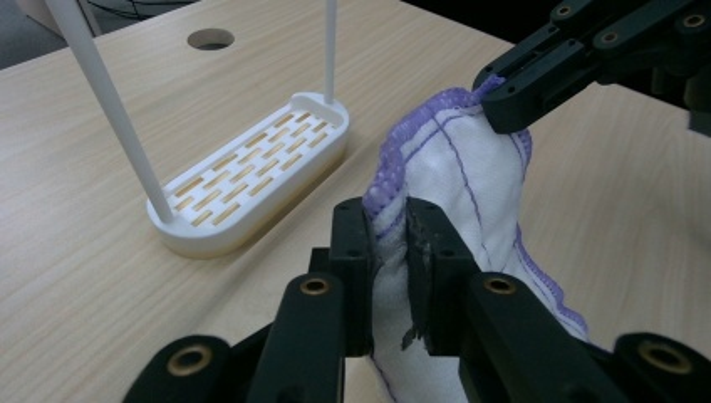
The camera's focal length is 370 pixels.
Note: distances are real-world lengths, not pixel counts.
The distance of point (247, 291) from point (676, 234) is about 0.316 meters.
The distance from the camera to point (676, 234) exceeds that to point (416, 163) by 0.158 meters.
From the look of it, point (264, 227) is 0.245 meters from the camera.
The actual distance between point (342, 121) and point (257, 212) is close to 0.103 meters.
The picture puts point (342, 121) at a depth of 0.287 meters.
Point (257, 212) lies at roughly 0.232 meters from the camera.
